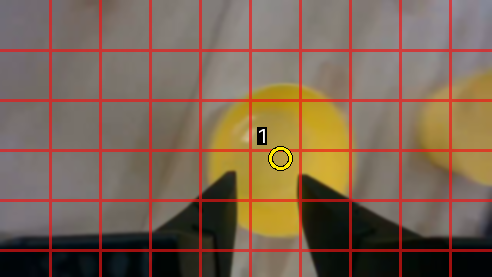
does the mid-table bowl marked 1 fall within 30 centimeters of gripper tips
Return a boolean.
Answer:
True
